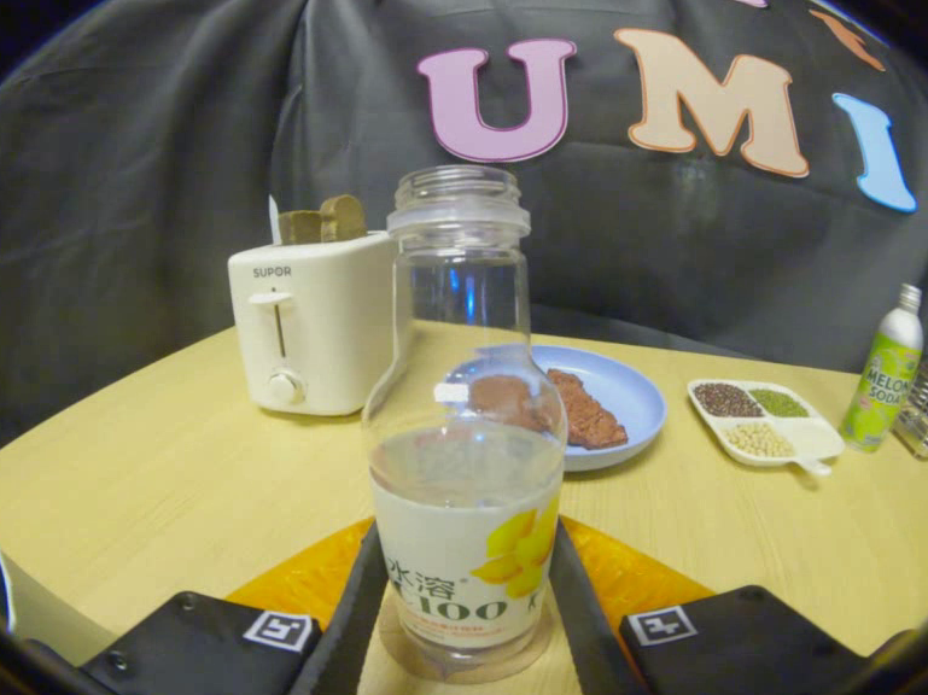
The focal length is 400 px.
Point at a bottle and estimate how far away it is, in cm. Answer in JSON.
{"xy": [461, 413], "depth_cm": 9.5}
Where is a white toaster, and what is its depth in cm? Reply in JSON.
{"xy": [311, 290], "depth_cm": 29.2}
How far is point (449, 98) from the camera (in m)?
0.573
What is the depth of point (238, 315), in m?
0.312
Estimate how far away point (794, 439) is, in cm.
25.7
